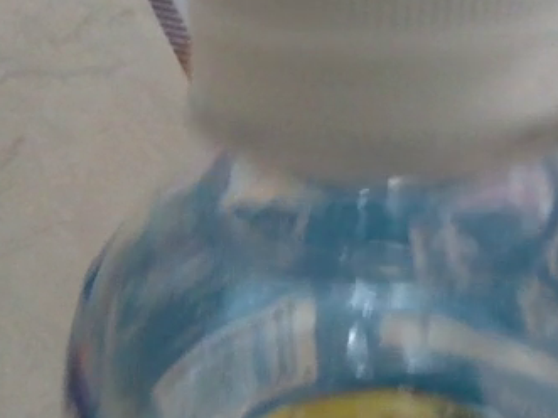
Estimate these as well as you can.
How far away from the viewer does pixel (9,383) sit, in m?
0.382

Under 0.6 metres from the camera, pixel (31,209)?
yes

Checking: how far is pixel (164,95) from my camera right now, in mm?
642

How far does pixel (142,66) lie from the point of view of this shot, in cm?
63.6

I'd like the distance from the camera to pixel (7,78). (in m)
0.493

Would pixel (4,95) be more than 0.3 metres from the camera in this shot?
yes

